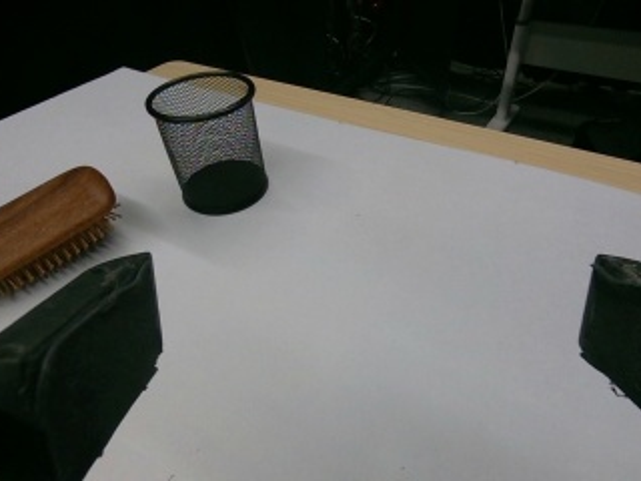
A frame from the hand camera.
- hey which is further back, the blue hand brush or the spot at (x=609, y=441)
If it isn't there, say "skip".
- skip
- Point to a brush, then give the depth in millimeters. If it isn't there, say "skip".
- (x=27, y=231), 337 mm
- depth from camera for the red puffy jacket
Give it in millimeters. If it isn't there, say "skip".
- skip
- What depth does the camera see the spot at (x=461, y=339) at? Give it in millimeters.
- 284 mm
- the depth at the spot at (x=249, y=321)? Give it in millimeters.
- 307 mm
